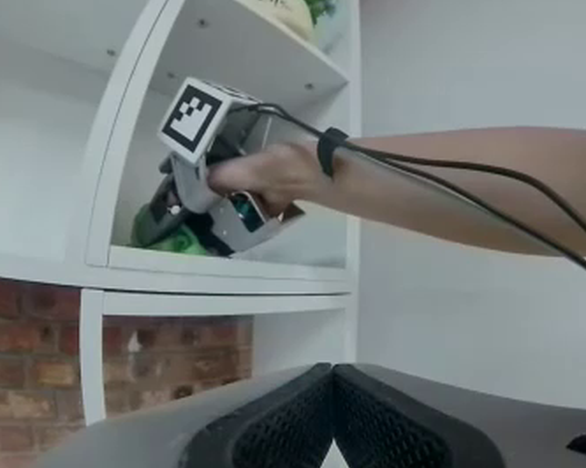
- spatial distance pixel (449, 379) to the cloth at (183, 240): 59 centimetres
- measured depth of the cloth at (183, 240): 28 centimetres
- direct distance pixel (159, 175)–pixel (115, 338): 28 centimetres
- pixel (153, 32) observed depth: 19 centimetres
- pixel (168, 76) range from camera: 38 centimetres
